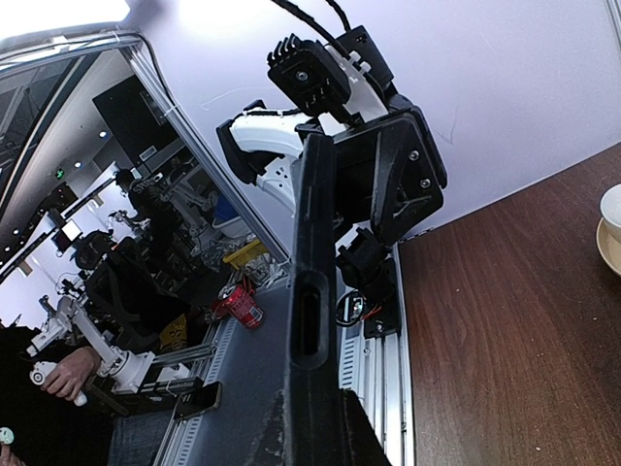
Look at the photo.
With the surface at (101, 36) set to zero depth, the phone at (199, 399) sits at 18.3 cm.
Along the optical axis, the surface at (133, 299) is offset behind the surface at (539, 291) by 132.3 cm.
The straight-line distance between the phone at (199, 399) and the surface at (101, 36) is 79.7 cm.
